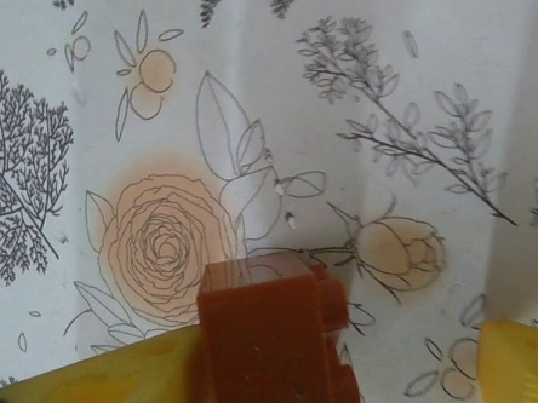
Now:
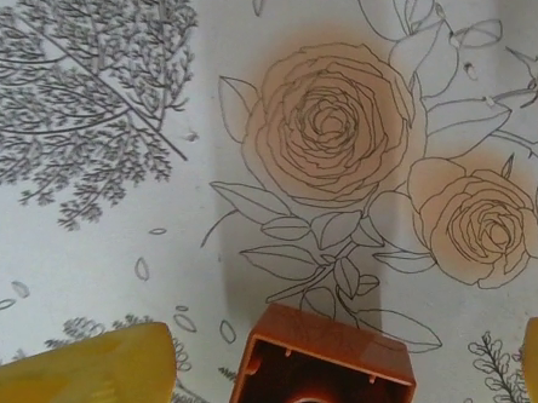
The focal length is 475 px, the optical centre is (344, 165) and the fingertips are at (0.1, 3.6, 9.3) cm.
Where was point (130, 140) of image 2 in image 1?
[21, 234]
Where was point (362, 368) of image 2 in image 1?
out of view
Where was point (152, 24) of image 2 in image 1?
[41, 137]
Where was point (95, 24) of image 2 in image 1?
[3, 131]
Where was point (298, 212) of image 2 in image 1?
[136, 322]
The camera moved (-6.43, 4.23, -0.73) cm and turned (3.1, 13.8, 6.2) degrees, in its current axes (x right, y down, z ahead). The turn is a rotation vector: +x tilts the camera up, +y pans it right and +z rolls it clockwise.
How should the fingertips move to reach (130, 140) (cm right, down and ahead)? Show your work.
Same point in image 1: (21, 234)
Lens distortion: small
Corrected for the turn = (21, 234) rotated by (-3.1, -13.8, -6.2) degrees = (-176, 331)
Disparity in x = -176 - 130 = -306 px
Pixels from centre = -176 - 344 = -520 px
Depth = (focal length * move right - pixels from centre * move ahead) / disparity = (475 * (-6.43) - (-520) * (-0.73)) / (-306) = (-3054.25 - 379.6) / (-306) = -3433.85 / (-306) = 11.2 cm
Right of the camera = (x - centre x) * depth / focal length = (130 - 344) * 11.2 / 475 = -5.0 cm
Down from the camera = (y - centre y) * depth / focal length = (140 - 165) * 11.2 / 475 = -0.6 cm
From the fingertips = (right, down, depth) - fingertips = (-5.0, -0.6, 11.2) - (0.1, 3.6, 9.3) = (-5.1, -4.2, 1.9) cm
Would closing now pinch that exact spot? no
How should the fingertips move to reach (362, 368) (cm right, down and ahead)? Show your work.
Same point in image 1: out of view, so can't triangulate
Estimated depth ~ 8.3 cm
Right of the camera = (x - centre x) * depth / focal length = (362 - 344) * 8.3 / 475 = 0.3 cm
Down from the camera = (y - centre y) * depth / focal length = (368 - 165) * 8.3 / 475 = 3.5 cm
From the fingertips = (right, down, depth) - fingertips = (0.3, 3.5, 8.3) - (0.1, 3.6, 9.3) = (0.2, -0.1, -1.0) cm
Would closing now pinch that exact spot? yes
